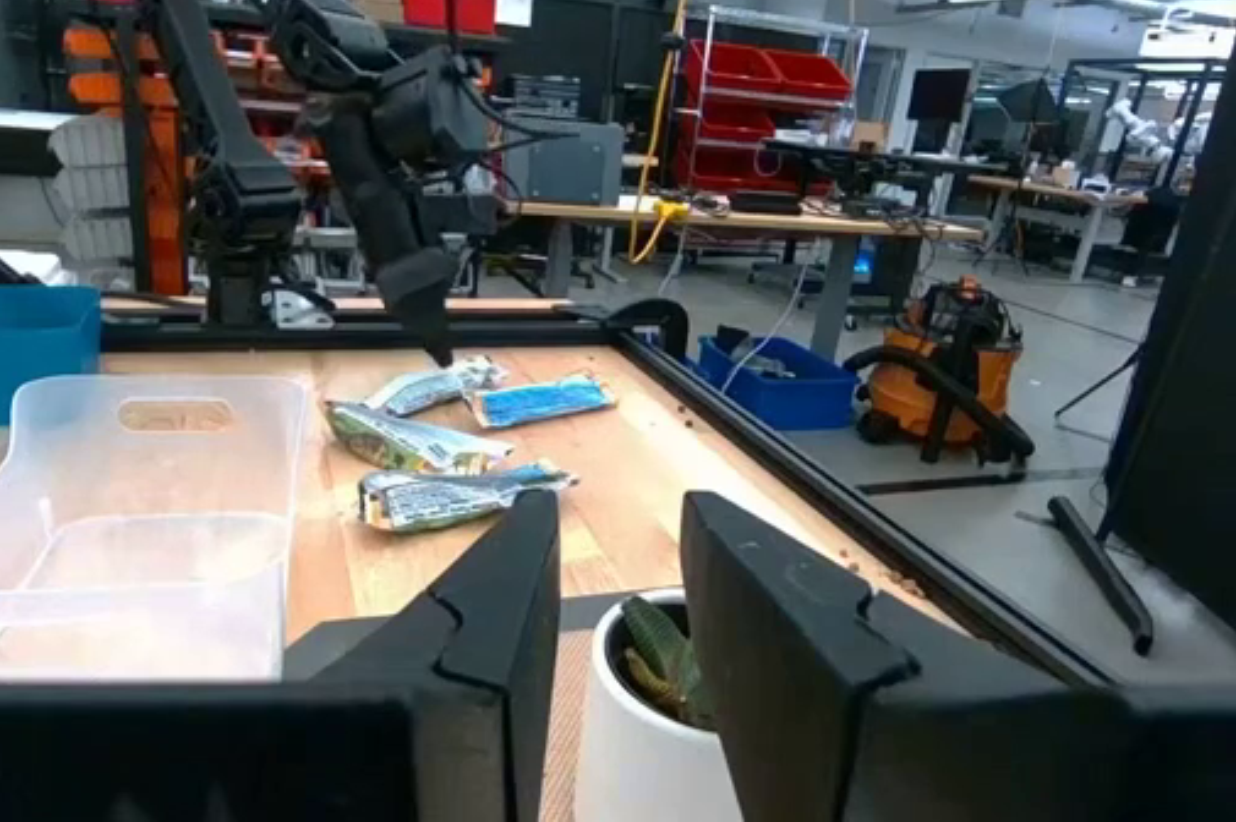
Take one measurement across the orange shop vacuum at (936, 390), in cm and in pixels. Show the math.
Real size ≈ 53.9 cm
Opposite edges: (926, 291), (943, 447)
Size in the image = sqrt((943 - 926)^2 + (447 - 291)^2) = 157 px
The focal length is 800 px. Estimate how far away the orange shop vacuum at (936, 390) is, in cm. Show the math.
Depth = focal length * real size / size in the image = 800 * 53.9 / 157 = 274.6 cm
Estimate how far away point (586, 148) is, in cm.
237.5
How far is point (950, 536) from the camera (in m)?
2.237
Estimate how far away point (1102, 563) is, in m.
2.052
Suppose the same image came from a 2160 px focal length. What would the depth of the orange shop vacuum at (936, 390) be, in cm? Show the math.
Depth = focal length * real size / size in the image = 2160 * 53.9 / 157 = 741.6 cm
